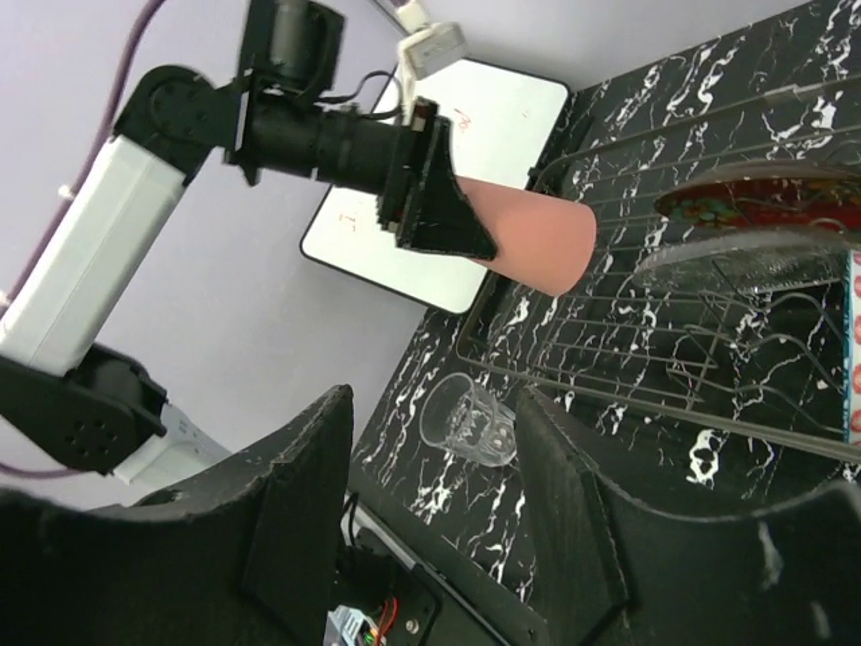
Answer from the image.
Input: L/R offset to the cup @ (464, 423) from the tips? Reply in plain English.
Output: 0.034 m to the right, more or less.
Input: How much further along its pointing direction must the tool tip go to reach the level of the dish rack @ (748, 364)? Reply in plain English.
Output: About 0.171 m.
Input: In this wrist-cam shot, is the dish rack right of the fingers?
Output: Yes
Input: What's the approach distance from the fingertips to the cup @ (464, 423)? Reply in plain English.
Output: Something like 0.211 m.
